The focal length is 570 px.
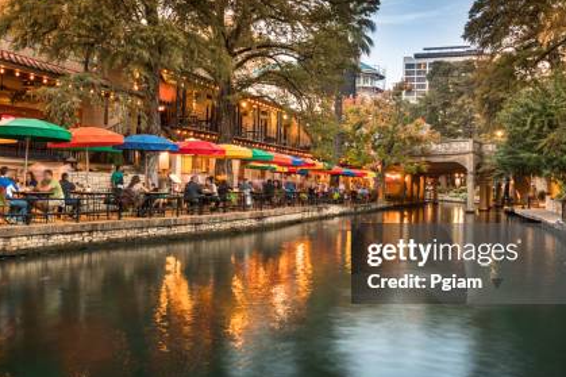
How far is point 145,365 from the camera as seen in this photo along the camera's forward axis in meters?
6.08

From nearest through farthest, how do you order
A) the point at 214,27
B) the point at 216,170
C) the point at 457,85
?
the point at 214,27
the point at 216,170
the point at 457,85

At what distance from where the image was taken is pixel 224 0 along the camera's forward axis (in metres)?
21.8

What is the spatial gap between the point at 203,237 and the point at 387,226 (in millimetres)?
10678

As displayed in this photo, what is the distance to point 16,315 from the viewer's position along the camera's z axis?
25.7 feet

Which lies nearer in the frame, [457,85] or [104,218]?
[104,218]

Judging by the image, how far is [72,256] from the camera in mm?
13564

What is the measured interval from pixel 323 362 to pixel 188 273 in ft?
19.4

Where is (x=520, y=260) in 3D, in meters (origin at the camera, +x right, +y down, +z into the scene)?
(6.40, 1.92, 15.58)

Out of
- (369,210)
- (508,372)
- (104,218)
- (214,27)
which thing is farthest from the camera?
(369,210)

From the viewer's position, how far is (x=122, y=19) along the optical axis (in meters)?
17.2

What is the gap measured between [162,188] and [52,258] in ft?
33.8

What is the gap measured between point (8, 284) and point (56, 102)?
30.1 feet

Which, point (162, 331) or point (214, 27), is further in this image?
point (214, 27)

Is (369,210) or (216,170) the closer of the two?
(216,170)

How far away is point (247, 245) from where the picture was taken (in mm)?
17940

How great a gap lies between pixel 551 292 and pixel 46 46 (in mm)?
16757

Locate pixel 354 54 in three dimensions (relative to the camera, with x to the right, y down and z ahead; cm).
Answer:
(370, -692, 2950)

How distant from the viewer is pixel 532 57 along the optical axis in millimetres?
15053

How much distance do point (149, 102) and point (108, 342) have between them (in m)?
16.0

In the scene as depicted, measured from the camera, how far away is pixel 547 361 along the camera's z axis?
6700 mm

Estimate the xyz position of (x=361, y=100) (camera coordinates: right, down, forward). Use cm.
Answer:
(685, -768, 4999)

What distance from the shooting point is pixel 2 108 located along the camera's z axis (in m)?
30.0
